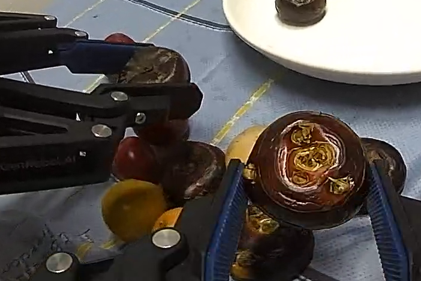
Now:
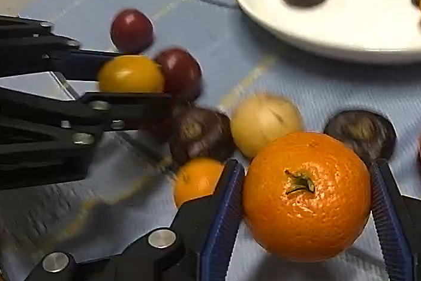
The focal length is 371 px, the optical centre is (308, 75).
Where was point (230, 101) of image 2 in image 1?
[225, 133]
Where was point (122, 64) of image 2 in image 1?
moved
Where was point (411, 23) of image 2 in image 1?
[415, 37]
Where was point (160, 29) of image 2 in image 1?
hidden
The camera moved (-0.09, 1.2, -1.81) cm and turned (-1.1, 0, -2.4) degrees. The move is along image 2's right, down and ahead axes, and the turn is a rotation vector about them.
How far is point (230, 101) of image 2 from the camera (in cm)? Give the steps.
In image 1: (225, 133)
Lens distortion: small
Without the rotation = (225, 133) rotated by (1.1, 0, 2.4) degrees = (223, 122)
Parallax in y = 122 - 101 = 21 px
Pixels from centre = 122 - 75 = 47 px
Depth = (focal length · move down - pixels from centre · move ahead) / parallax = (371 · 1.2 - 47 · (-1.81)) / 21 = (445.2 - (-85.07)) / 21 = 530.27 / 21 = 25.3 cm
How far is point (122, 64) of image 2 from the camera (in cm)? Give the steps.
In image 1: it moved, so can't triangulate
Depth by eye ≈ 18.3 cm
